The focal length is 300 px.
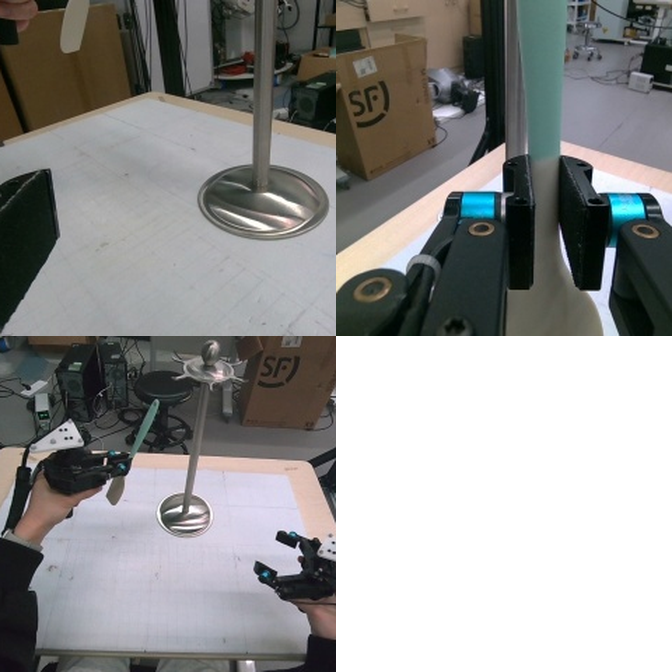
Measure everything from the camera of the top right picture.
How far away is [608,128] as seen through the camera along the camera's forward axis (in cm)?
228.1

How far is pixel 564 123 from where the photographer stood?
236.4cm

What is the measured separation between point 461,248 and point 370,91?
1669mm

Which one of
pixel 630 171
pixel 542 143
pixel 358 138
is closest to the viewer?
pixel 542 143

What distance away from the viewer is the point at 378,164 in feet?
5.673

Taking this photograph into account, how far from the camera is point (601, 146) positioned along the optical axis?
6.723 feet

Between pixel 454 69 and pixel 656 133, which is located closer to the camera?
pixel 656 133

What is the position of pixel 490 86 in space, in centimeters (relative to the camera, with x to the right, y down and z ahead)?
(-5.1, -31.8, 118.4)

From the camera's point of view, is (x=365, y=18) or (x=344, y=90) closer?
(x=344, y=90)

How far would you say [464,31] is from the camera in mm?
3274

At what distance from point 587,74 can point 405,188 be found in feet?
8.614

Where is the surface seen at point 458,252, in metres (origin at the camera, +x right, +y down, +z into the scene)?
(-0.009, 0.017, 0.061)

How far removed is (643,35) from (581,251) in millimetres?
5847

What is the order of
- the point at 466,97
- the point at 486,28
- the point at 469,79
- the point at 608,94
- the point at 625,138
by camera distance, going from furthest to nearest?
the point at 469,79 > the point at 608,94 > the point at 466,97 > the point at 625,138 > the point at 486,28

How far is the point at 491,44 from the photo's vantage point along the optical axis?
3.621 feet

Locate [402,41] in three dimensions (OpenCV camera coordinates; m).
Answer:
(-0.579, -0.725, 1.753)

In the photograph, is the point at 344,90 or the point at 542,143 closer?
the point at 542,143

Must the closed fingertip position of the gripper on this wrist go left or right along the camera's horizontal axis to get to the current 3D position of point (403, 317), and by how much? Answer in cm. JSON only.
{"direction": "left", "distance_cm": 3.1}

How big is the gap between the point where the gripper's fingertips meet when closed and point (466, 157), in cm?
182.3

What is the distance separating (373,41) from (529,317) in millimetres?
2885

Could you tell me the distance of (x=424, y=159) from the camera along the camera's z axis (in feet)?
6.259

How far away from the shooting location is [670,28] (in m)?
2.905

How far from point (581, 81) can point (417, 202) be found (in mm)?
3072

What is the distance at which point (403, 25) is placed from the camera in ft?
8.848

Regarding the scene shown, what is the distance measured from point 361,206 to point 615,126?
1805mm

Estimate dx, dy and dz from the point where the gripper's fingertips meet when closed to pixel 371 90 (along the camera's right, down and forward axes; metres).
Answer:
(-0.677, -0.398, 1.432)

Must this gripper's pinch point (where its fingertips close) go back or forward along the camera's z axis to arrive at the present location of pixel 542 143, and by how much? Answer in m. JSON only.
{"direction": "back", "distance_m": 0.019}
